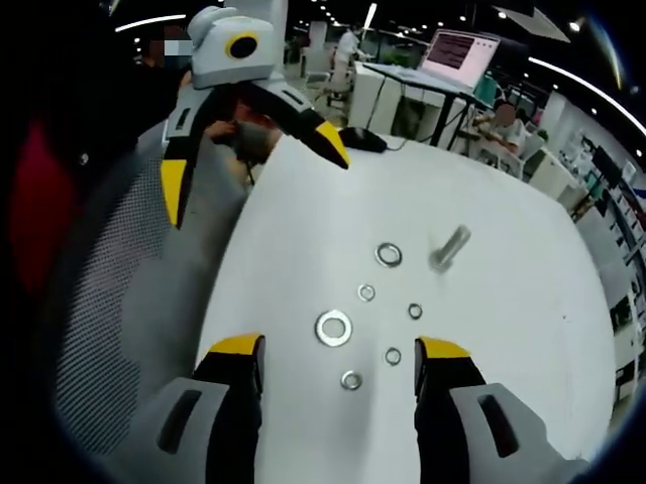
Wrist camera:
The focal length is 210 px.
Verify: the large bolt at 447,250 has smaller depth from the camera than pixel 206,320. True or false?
false
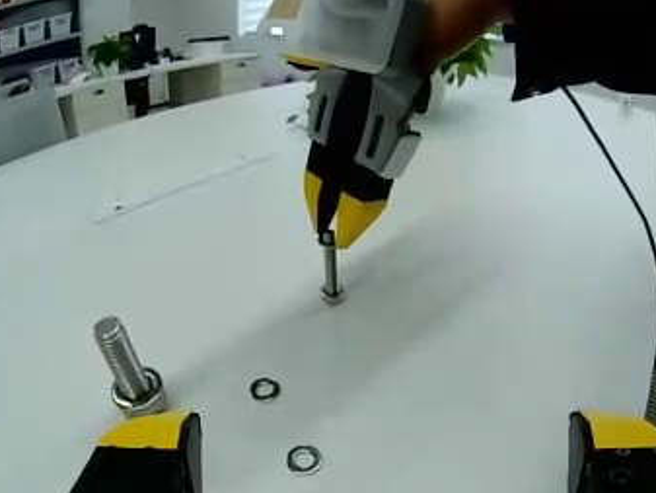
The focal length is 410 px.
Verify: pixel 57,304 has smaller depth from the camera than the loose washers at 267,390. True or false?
false
